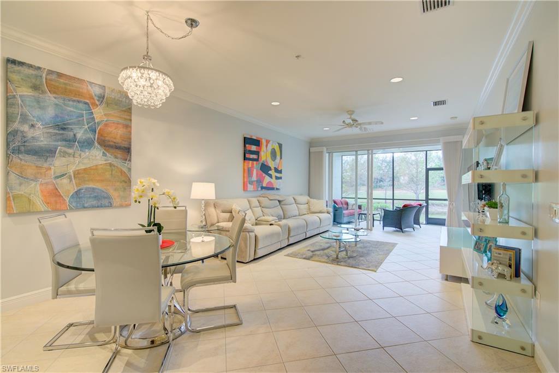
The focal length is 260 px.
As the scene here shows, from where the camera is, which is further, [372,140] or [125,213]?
[372,140]

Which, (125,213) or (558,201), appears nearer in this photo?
(558,201)

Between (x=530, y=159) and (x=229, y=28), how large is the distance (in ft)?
8.89

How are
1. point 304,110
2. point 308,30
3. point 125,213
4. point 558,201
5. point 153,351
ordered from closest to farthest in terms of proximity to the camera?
point 558,201, point 153,351, point 308,30, point 125,213, point 304,110

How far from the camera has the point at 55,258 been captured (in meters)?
1.90

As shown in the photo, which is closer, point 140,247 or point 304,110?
point 140,247

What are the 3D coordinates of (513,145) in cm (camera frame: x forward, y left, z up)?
(230, -210, 37)

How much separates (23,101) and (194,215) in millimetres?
2512

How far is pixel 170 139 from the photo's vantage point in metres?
3.99

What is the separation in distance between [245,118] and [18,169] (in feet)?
12.2

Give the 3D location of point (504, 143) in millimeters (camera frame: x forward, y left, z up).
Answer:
(2389, -2089, 400)

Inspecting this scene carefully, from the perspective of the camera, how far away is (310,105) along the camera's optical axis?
4730 millimetres

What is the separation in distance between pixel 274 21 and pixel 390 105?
10.4 ft

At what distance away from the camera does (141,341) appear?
80.4 inches

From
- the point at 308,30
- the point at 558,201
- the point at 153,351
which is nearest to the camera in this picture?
the point at 558,201

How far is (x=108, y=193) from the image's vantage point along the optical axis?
3.19 metres

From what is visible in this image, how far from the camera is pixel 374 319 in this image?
94.8 inches

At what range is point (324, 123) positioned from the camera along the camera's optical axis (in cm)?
614

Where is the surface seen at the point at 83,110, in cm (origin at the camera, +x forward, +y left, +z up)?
(297, 226, 88)

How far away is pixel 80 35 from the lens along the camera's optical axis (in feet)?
8.42

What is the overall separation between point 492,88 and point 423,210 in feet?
18.4

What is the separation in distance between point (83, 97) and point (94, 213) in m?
1.36

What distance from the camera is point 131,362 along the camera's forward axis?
71.0 inches
